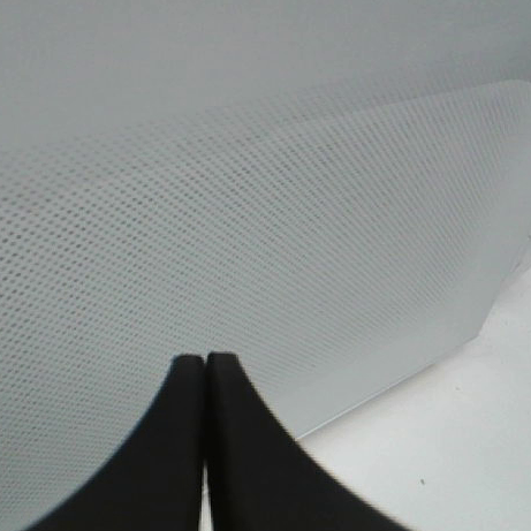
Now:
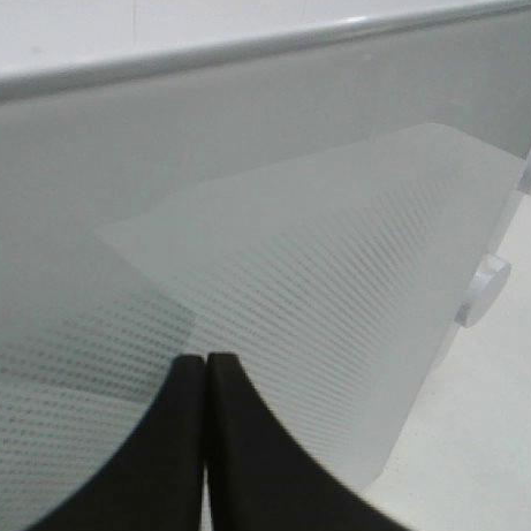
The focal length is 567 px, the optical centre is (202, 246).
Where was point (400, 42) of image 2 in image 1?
out of view
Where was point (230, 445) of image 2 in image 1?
on the gripper
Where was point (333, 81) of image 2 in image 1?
out of view
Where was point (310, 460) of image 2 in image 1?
on the gripper
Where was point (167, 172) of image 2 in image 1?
out of view
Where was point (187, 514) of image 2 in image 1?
on the gripper
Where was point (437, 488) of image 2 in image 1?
[522, 357]
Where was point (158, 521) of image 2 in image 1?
on the gripper
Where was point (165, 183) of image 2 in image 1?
out of view
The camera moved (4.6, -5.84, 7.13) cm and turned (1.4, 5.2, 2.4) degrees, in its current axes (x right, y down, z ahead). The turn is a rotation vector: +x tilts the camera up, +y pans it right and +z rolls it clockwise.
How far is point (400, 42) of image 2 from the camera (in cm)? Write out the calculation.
Same point in image 1: out of view, so can't triangulate
Estimated depth ≈ 11.4 cm
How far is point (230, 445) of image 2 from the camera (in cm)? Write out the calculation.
Same point in image 1: it moves with the camera, so can't triangulate
Estimated depth ≈ 8.2 cm
